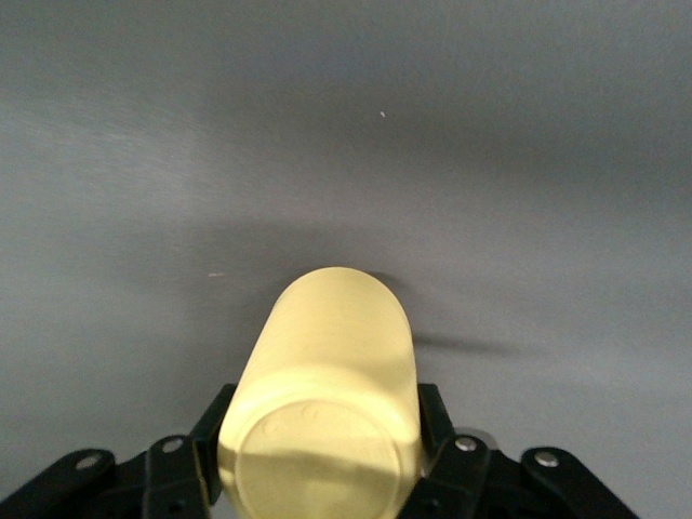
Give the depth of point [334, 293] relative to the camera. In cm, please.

15.8 cm

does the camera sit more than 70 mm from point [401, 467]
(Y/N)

Y

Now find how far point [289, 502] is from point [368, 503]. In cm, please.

2.1 cm

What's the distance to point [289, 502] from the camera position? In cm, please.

11.1 cm

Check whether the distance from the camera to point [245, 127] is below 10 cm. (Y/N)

N

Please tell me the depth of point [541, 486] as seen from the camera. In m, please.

0.096 m

